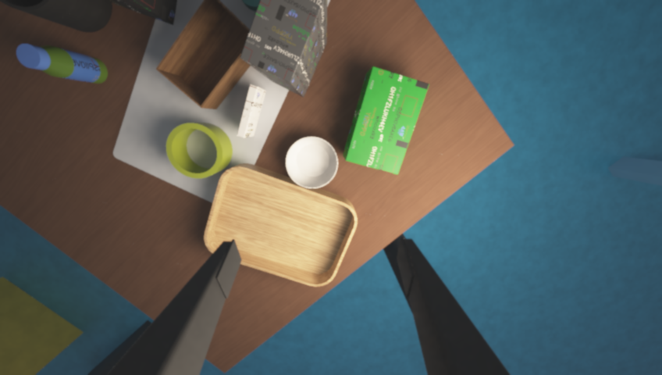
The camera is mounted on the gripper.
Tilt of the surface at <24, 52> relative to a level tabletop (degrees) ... 0
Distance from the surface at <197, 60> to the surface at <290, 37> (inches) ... 10
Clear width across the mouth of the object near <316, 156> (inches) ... 4
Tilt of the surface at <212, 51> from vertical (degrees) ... 90
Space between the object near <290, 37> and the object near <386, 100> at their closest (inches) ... 3
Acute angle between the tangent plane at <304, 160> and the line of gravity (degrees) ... 90
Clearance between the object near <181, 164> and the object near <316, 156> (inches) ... 4
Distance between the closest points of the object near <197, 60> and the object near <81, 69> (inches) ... 5
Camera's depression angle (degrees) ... 75
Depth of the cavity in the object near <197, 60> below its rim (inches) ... 2
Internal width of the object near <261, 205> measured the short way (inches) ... 7
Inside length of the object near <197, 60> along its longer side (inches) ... 5
